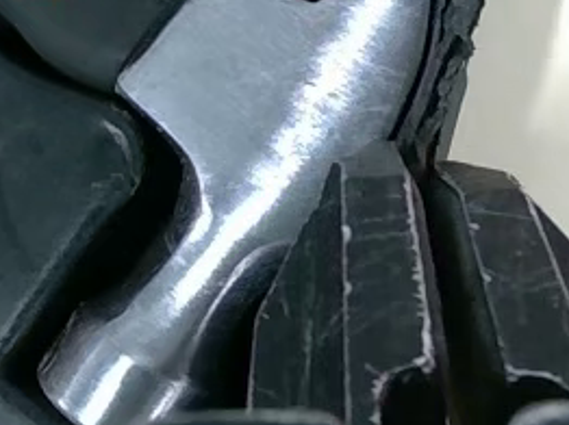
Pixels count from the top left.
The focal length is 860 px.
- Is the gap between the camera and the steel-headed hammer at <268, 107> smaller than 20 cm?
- yes
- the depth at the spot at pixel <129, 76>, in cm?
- 11.9 cm
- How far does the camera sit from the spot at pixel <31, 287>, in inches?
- 4.7 in
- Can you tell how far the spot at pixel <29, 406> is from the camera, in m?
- 0.119 m
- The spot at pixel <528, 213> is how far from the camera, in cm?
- 8.8 cm
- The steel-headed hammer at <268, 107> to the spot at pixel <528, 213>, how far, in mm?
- 43 mm
